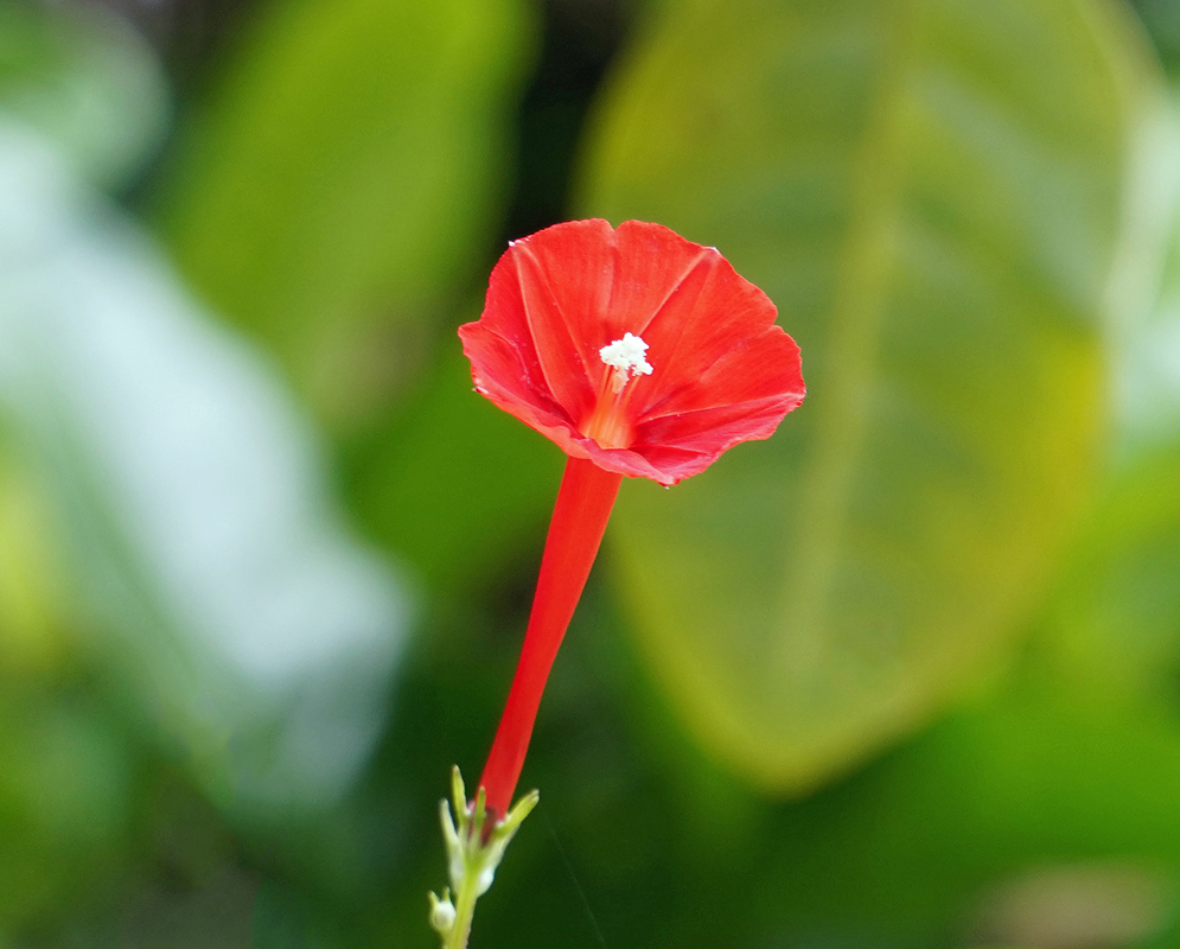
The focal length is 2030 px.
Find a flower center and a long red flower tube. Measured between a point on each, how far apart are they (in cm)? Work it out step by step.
Flower center: at (612, 395), depth ≈ 12.4 cm
Long red flower tube: at (616, 400), depth ≈ 12.5 cm
Offset in the image plane ≈ 0.0 cm
Depth offset = 12.5 − 12.4 = 0.1 cm
Total distance = √(offset in the image plane² + depth offset²) = √(0.0² + 0.1²) = 0.1 cm
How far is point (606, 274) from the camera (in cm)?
11.9
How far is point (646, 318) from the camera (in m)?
0.118
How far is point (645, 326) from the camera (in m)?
0.119
